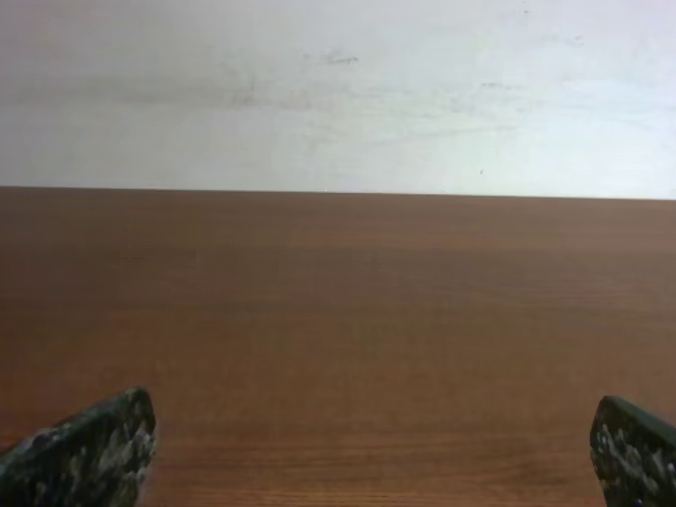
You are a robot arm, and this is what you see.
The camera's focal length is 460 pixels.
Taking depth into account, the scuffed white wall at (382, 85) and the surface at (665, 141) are 37.6 cm apart.
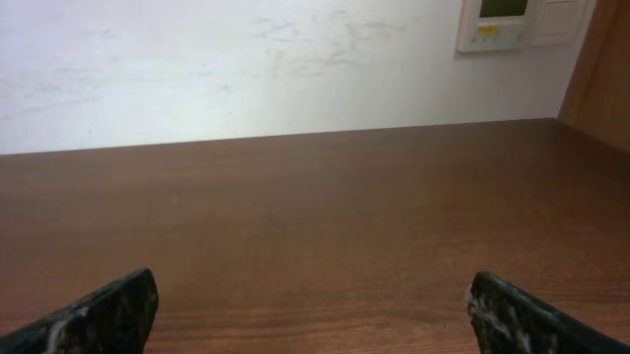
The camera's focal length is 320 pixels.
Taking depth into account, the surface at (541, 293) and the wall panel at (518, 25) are 47.9 cm apart.
